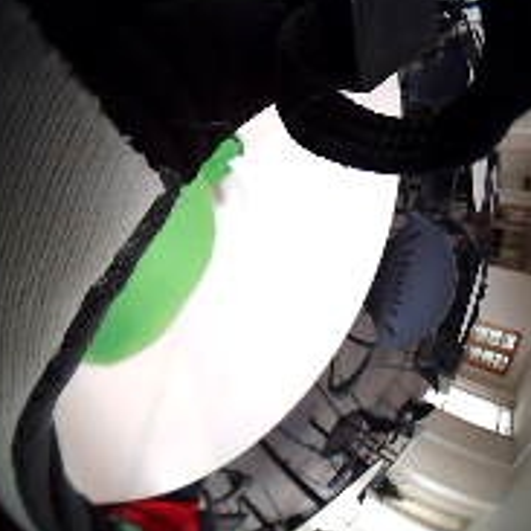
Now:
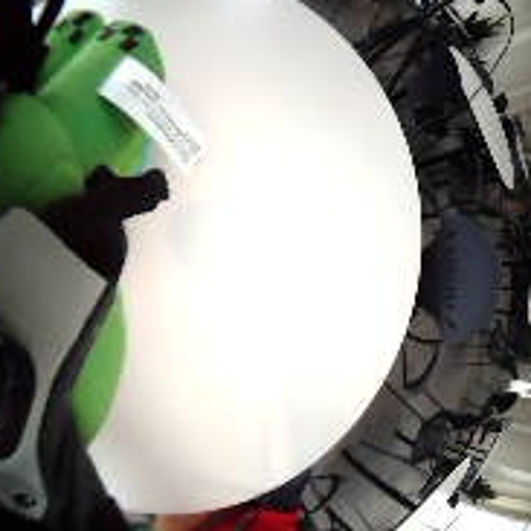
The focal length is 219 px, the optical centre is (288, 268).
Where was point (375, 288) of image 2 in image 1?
[319, 282]
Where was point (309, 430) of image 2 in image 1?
[200, 447]
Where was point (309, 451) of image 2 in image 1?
[200, 467]
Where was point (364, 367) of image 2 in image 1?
[283, 379]
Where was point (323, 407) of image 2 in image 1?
[221, 423]
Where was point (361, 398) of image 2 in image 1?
[273, 414]
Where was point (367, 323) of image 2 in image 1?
[297, 326]
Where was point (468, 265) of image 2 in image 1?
[422, 275]
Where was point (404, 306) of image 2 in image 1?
[350, 310]
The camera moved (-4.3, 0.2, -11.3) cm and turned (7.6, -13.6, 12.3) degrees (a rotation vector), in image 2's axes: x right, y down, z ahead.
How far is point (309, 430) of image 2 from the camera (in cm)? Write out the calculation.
In image 1: (200, 447)
Lens distortion: too large to triangulate
Depth by eye ≈ 31.5 cm
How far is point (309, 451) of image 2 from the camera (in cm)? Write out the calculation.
In image 1: (200, 467)
Lens distortion: too large to triangulate
Depth by eye ≈ 31.1 cm
